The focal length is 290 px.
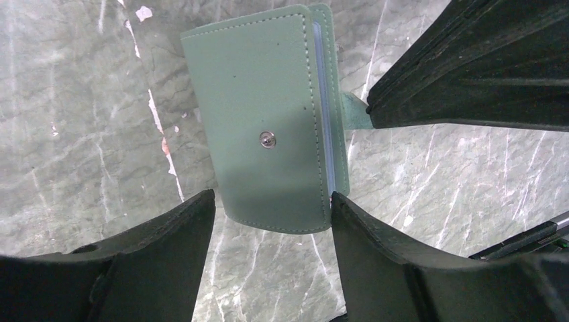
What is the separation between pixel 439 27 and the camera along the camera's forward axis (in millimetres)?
93

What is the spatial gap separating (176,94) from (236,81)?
0.168ft

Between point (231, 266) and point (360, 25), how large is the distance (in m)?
0.185

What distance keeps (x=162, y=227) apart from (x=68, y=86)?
0.103 m

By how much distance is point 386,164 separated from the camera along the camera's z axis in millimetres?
226

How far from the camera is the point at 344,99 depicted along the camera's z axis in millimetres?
142

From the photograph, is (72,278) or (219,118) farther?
(219,118)

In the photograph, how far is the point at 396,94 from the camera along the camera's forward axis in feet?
0.350

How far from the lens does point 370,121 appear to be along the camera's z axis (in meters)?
0.130

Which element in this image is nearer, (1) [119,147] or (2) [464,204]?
(1) [119,147]

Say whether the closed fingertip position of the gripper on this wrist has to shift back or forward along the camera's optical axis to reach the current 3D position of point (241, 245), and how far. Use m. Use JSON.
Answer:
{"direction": "forward", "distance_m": 0.054}

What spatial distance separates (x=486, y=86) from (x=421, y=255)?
6.7cm

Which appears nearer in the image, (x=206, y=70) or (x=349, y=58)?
(x=206, y=70)

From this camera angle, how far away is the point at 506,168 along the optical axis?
279mm

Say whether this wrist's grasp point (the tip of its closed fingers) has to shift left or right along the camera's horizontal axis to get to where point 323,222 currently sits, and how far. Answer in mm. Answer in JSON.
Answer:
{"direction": "right", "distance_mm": 26}

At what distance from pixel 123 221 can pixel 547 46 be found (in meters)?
0.204

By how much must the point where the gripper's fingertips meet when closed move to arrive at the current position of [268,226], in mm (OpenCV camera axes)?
(-2, 16, 4)

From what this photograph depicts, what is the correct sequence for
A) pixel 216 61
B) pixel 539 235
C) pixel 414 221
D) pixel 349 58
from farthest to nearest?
pixel 539 235 → pixel 414 221 → pixel 349 58 → pixel 216 61

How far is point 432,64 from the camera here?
0.307 feet

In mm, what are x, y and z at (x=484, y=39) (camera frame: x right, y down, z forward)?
(56, -34, 79)

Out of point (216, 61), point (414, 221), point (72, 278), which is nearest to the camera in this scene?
point (72, 278)

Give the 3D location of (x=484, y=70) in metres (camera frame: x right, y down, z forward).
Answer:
(0.065, -0.030, 0.092)

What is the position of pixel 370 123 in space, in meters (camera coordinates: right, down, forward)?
(0.040, -0.018, 0.132)

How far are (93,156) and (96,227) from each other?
4.3 centimetres

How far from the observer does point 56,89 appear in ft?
0.465

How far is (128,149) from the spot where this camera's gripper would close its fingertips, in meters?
0.085

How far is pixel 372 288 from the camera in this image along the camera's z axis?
0.079 m
